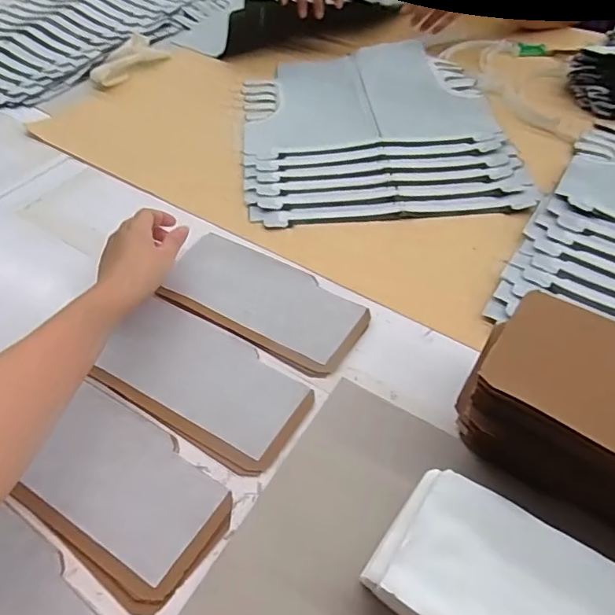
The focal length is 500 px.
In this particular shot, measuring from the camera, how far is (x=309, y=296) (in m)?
0.531

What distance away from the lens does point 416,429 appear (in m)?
0.430

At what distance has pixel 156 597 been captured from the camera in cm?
35.0

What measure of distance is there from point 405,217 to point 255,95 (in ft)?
1.200

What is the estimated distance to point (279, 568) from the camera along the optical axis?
0.358 m

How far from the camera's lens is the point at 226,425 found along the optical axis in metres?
0.436

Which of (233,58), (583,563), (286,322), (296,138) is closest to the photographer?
(583,563)

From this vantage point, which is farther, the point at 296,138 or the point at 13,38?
the point at 13,38

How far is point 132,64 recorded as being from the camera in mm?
860

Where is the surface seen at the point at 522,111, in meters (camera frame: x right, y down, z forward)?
(0.316, -0.288, 0.731)

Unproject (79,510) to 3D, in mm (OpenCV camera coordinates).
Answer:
(-176, 157, 385)

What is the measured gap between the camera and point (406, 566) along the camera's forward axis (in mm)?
318

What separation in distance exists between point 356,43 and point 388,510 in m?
0.784

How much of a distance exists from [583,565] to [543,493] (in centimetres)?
6.7

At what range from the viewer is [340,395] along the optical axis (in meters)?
0.452

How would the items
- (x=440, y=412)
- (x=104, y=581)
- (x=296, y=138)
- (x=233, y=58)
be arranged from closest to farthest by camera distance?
(x=104, y=581) → (x=440, y=412) → (x=296, y=138) → (x=233, y=58)

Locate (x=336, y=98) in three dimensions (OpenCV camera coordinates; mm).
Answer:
(46, -322, 768)

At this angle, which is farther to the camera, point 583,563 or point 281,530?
point 281,530

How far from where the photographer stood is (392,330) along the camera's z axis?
50.1 centimetres

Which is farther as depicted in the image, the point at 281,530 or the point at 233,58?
the point at 233,58

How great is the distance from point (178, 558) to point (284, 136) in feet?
1.842

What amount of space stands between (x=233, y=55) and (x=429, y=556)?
851 mm

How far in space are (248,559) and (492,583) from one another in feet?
0.551
